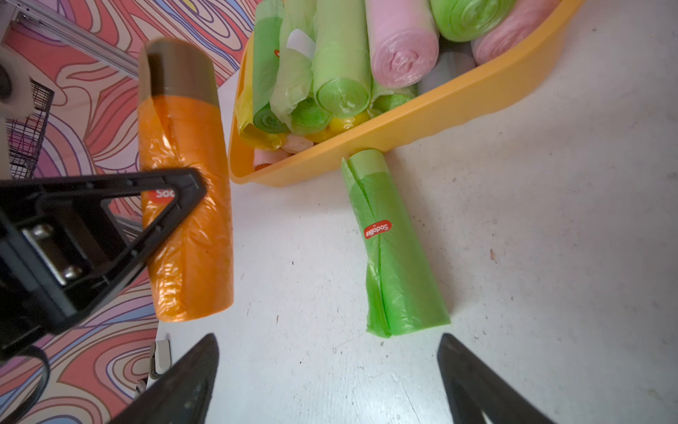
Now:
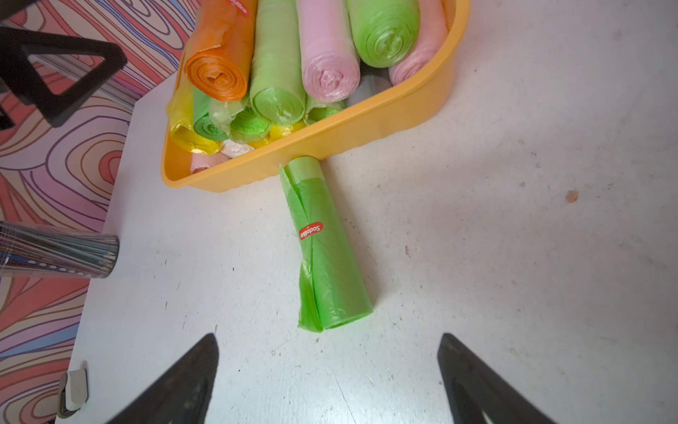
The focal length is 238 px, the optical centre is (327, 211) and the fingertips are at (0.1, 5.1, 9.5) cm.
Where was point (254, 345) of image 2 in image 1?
[314, 339]
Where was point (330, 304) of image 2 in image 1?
[402, 310]
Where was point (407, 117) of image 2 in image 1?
[493, 100]
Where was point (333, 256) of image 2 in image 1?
[403, 257]
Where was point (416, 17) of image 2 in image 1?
out of view
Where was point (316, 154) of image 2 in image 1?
[380, 146]
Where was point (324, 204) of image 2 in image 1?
[391, 200]
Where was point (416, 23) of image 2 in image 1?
out of view
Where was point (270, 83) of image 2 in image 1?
[335, 73]
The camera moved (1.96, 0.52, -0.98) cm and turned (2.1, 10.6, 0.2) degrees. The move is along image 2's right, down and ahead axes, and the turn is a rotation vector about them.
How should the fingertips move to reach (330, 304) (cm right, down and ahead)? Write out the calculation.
In image 1: (402, 310)
Lens distortion: small
Corrected for the turn = (402, 310) rotated by (-2.1, -10.6, -0.2) degrees = (357, 316)
Disparity in x = 357 - 330 = 27 px
Pixels from centre = 357 - 327 = 30 px
Depth = (focal length * move right - pixels from centre * move ahead) / disparity = (238 * 1.96 - 30 * (-0.98)) / 27 = (466.48 - (-29.4)) / 27 = 495.88 / 27 = 18.4 cm
Right of the camera ≈ 0.2 cm
Down from the camera ≈ 6.6 cm
Offset = (right, down, depth) - fingertips = (0.2, 6.6, 18.4) - (0.1, 5.1, 9.5) = (0.1, 1.5, 8.9) cm
Would closing now pinch that exact spot? no
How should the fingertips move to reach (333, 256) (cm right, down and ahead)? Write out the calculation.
In image 1: (403, 257)
Lens distortion: small
Corrected for the turn = (403, 257) rotated by (-2.1, -10.6, -0.2) degrees = (357, 264)
Disparity in x = 357 - 333 = 24 px
Pixels from centre = 357 - 327 = 30 px
Depth = (focal length * move right - pixels from centre * move ahead) / disparity = (238 * 1.96 - 30 * (-0.98)) / 24 = (466.48 - (-29.4)) / 24 = 495.88 / 24 = 20.7 cm
Right of the camera ≈ 0.5 cm
Down from the camera ≈ 3.6 cm
Offset = (right, down, depth) - fingertips = (0.5, 3.6, 20.7) - (0.1, 5.1, 9.5) = (0.4, -1.5, 11.2) cm
Would closing now pinch that exact spot? no
